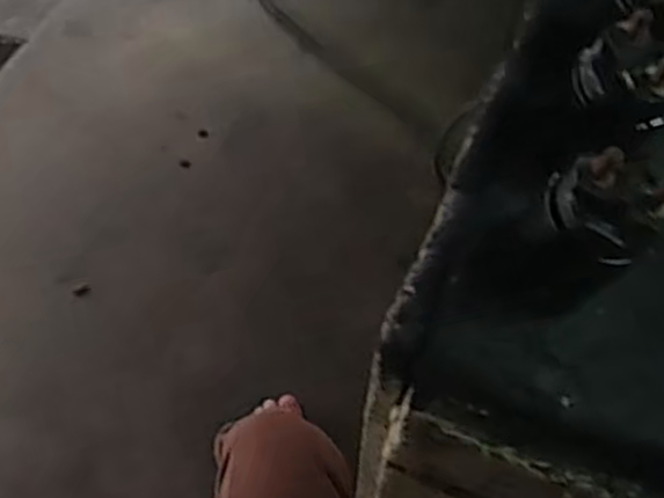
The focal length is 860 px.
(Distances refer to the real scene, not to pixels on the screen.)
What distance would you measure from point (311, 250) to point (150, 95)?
0.45 meters

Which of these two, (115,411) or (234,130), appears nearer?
(115,411)

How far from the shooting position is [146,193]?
1488 millimetres

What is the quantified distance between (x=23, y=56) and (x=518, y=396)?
150.6 centimetres

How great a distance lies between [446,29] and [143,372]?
1020 millimetres

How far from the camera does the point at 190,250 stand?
1.45 meters

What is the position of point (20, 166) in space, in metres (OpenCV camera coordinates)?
(-0.533, -0.142, 1.502)

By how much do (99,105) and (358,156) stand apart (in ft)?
1.60

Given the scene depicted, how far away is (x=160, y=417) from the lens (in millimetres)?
1318

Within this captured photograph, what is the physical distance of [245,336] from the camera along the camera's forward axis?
1354 mm

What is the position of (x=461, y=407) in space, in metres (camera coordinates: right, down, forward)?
(0.060, 0.074, 0.397)

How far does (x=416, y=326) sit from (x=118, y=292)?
108.3 cm

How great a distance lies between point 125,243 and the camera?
1.43 metres

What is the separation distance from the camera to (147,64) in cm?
163.8

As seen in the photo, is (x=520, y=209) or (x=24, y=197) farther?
(x=24, y=197)

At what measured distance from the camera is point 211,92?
5.247ft

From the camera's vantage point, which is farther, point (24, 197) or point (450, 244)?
point (24, 197)

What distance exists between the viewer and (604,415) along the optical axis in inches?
15.14

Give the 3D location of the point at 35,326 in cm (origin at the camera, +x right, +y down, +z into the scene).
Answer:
(-47.1, 12.3, 139.4)

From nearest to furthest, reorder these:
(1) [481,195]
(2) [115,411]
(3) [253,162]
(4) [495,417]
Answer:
(4) [495,417] → (1) [481,195] → (2) [115,411] → (3) [253,162]

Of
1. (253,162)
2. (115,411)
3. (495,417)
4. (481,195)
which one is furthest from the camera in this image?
(253,162)

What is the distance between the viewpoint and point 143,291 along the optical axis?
4.618 ft

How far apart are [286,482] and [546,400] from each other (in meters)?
0.31
